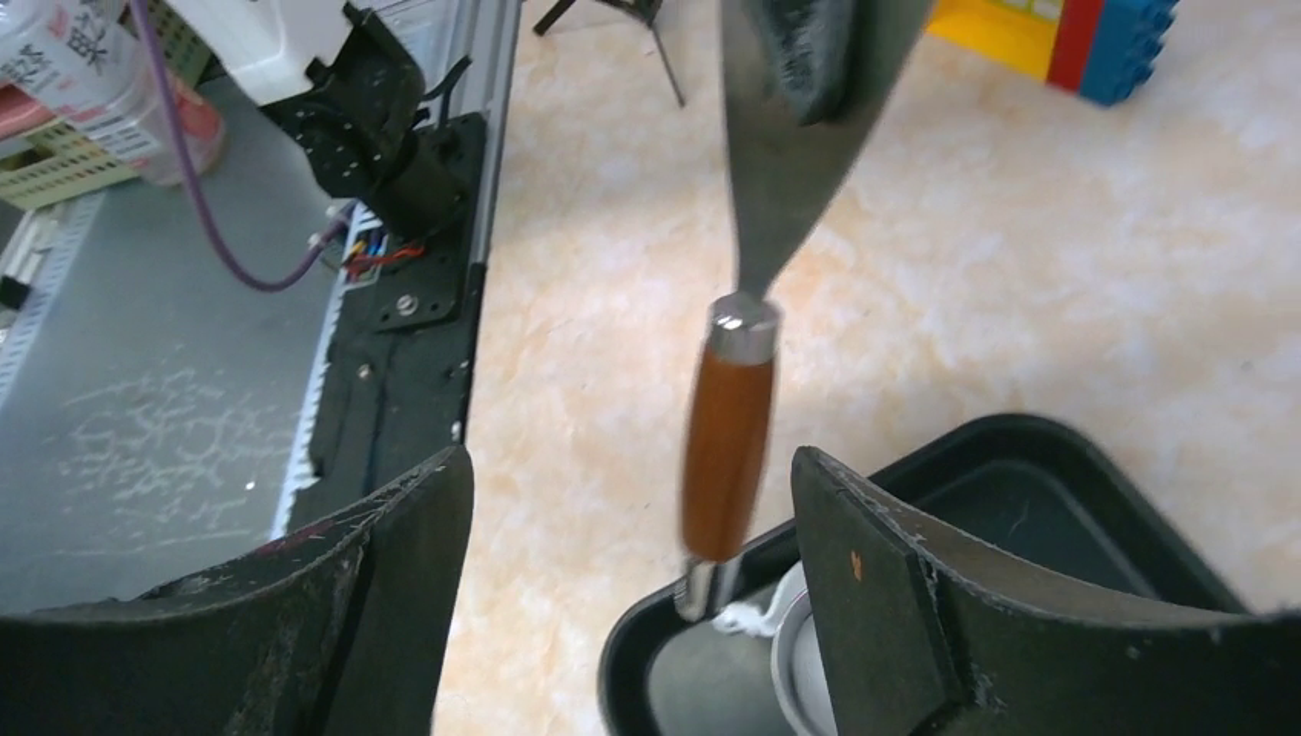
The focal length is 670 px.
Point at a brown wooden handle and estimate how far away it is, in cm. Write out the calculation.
Location: (734, 384)
Edge pixels: (686, 450), (763, 462)
Apparent span = √((763 - 686)² + (462 - 450)²) = 78 px
Real span ≈ 2.2 cm
Distance = focal length × real span / apparent span = 670 × 2.2 / 78 = 18.9 cm
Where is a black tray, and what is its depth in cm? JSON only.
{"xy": [1014, 479], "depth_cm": 30.0}
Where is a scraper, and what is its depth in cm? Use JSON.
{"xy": [815, 52], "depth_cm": 12.2}
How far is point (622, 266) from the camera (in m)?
0.431
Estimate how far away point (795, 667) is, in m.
0.292
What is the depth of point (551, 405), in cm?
40.1
